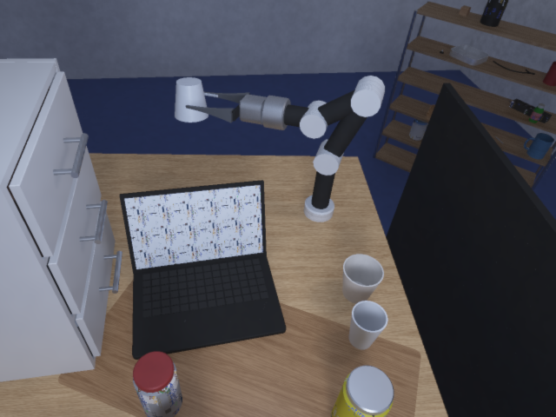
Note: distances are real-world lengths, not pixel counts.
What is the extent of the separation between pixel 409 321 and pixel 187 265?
50.9 cm

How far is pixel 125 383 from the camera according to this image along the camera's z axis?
76.4 cm

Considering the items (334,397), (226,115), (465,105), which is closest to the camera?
(334,397)

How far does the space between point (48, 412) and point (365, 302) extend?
0.605m

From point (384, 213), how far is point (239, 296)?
5.330ft

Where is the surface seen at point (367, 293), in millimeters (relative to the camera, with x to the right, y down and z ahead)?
(190, 180, 884)

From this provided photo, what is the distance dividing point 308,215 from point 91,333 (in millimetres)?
582

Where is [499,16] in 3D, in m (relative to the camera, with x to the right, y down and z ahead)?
(1.060, -0.914, 1.983)

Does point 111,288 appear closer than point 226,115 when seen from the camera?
Yes

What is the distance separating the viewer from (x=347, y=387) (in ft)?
2.090

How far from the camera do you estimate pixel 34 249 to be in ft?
1.793

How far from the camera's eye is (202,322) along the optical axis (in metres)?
0.851

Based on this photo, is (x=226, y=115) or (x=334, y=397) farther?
(x=226, y=115)

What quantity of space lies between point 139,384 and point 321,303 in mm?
424

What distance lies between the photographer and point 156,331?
830mm

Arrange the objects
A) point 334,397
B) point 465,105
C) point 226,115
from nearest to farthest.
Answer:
point 334,397
point 226,115
point 465,105

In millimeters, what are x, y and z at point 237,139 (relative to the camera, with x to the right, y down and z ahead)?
(-270, -462, 2782)

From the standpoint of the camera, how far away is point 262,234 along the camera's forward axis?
0.969 m

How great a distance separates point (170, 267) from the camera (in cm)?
94.3

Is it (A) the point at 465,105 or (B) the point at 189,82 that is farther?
(A) the point at 465,105

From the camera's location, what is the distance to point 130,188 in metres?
1.144

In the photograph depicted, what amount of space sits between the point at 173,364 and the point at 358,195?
719 millimetres

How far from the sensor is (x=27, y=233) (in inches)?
20.82
